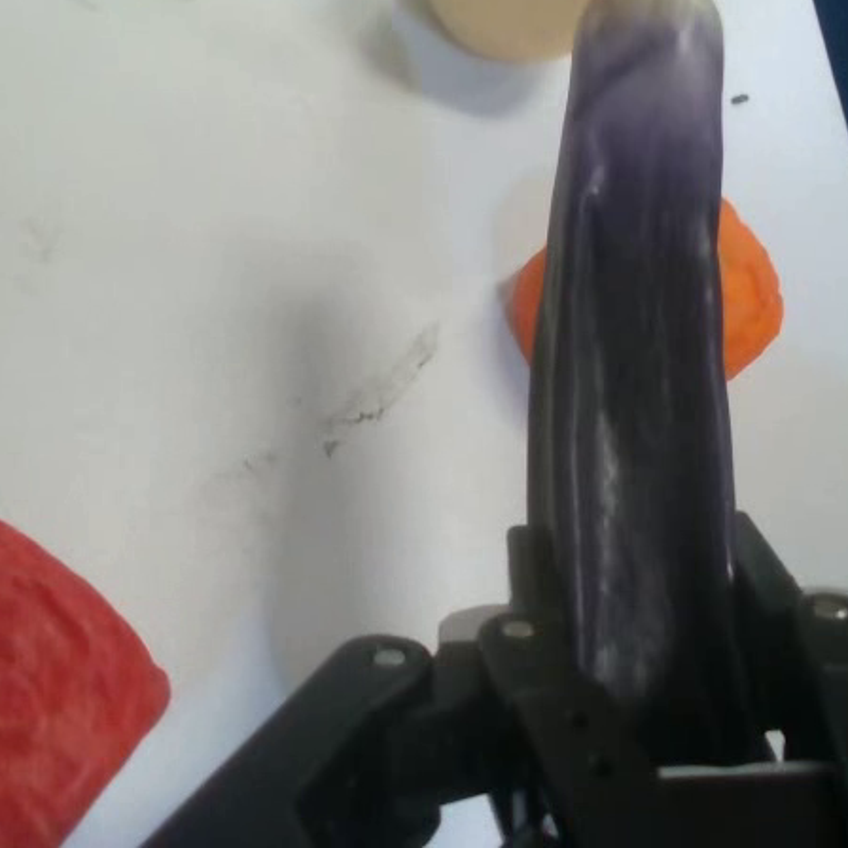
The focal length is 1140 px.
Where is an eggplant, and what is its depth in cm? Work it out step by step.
Position in the image: (631, 460)
Edge pixels: (535, 359), (720, 349)
Apparent span = sqrt((720 - 535)^2 + (359 - 349)^2) = 185 px
True span: about 2.8 cm
Depth = focal length * true span / apparent span = 1140 * 2.8 / 185 = 17.3 cm
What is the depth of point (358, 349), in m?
0.297
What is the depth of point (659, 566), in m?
0.162
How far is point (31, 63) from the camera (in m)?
0.290
